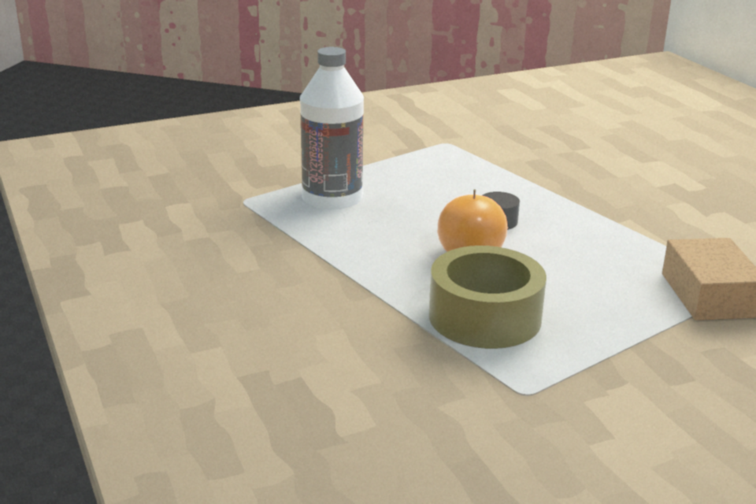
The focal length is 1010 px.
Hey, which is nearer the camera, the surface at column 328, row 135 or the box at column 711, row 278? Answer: the box at column 711, row 278
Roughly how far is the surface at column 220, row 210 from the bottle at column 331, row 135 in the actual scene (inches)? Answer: 6.1 inches
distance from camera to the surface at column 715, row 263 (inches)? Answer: 37.7 inches
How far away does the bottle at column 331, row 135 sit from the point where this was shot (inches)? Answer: 43.1 inches
